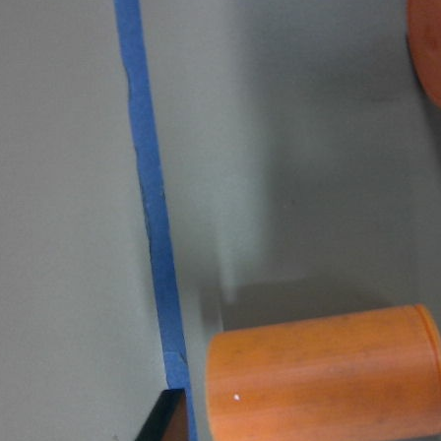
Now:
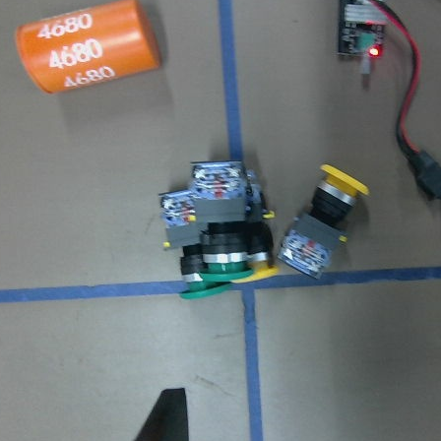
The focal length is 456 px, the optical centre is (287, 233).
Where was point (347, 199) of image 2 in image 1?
out of view
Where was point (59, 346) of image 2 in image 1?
out of view
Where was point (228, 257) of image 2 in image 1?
out of view
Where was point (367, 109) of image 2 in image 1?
out of view
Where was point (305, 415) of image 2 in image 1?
out of view
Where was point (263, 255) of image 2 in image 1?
out of view
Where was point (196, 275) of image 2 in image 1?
out of view
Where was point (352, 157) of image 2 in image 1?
out of view
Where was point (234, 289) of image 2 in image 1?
out of view
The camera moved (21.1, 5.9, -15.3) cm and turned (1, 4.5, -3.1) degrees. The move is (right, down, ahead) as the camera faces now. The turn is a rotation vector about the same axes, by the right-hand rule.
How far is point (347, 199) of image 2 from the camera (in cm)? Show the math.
Match in image 1: out of view, so can't triangulate
Estimated depth ≈ 32.5 cm
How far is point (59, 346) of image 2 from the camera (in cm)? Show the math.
Match in image 1: out of view, so can't triangulate
Estimated depth ≈ 35.5 cm
